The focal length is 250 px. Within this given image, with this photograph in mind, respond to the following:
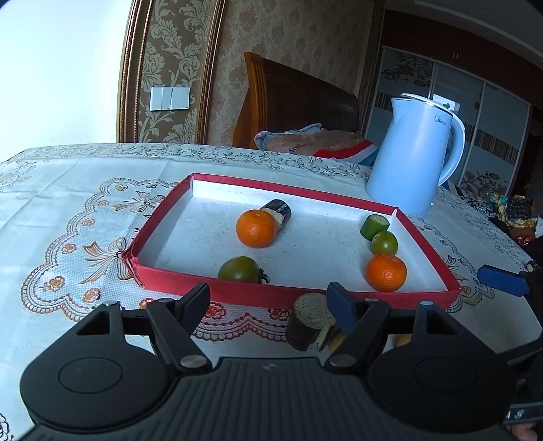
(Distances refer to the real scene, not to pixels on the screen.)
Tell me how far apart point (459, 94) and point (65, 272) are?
4016mm

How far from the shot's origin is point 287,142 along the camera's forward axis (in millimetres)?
1126

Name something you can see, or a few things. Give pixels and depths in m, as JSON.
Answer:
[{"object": "red tray", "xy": [238, 294], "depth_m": 0.187}, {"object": "light blue kettle", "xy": [412, 154], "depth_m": 0.410}]

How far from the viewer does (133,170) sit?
40.1 centimetres

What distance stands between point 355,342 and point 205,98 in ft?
3.599

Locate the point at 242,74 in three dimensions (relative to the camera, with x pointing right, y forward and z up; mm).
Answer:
(-131, 1112, 763)

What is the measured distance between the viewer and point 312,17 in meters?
1.298

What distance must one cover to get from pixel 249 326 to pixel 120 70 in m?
0.858

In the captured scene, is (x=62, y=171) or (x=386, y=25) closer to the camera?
(x=62, y=171)

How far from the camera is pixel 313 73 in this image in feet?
5.331

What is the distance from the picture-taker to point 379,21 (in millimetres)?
2214

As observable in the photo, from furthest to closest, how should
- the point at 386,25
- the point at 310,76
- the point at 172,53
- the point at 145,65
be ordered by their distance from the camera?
the point at 386,25 > the point at 310,76 > the point at 172,53 > the point at 145,65

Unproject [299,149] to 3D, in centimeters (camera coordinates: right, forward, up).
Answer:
(13.7, 109.1, 34.2)

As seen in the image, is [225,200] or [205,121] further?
[205,121]

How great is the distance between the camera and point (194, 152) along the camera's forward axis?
21.15 inches

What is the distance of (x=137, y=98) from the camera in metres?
0.712

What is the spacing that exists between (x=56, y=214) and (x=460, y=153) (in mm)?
747

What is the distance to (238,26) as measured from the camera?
0.928 metres
